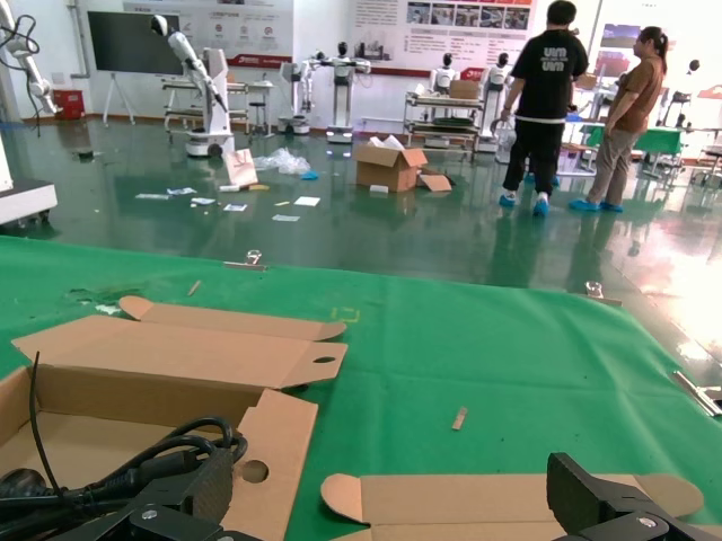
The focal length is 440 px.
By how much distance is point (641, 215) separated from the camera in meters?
3.95

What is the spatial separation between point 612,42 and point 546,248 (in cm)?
354.7

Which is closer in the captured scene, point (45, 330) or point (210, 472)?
point (210, 472)

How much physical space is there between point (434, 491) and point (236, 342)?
10.92 inches

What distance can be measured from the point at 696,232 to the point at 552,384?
13.373 feet

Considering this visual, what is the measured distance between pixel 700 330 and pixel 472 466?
241.4 centimetres

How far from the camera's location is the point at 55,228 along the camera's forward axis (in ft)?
9.38

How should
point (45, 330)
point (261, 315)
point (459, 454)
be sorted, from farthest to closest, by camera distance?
point (261, 315) → point (45, 330) → point (459, 454)

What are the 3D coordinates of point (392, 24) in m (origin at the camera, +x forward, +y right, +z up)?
(5.420, 0.353, 3.082)

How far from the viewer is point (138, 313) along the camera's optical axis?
1.890ft

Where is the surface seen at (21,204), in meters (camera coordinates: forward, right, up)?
(2.579, -2.015, 0.407)

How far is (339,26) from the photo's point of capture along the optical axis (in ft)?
17.85

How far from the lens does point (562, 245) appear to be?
3192 millimetres

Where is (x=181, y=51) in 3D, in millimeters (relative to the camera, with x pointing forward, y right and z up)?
(4141, -1724, 2104)

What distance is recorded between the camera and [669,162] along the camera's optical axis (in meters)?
5.35

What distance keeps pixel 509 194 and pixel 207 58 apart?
10.791ft

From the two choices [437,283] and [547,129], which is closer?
[437,283]

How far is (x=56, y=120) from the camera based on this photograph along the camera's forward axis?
589.7 cm

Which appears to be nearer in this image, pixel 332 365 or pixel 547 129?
pixel 332 365

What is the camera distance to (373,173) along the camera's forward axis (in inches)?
166.59

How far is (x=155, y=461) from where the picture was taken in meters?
0.30

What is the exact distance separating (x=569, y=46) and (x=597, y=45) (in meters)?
2.68

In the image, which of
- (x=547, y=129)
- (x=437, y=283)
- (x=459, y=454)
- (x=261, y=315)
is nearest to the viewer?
(x=459, y=454)
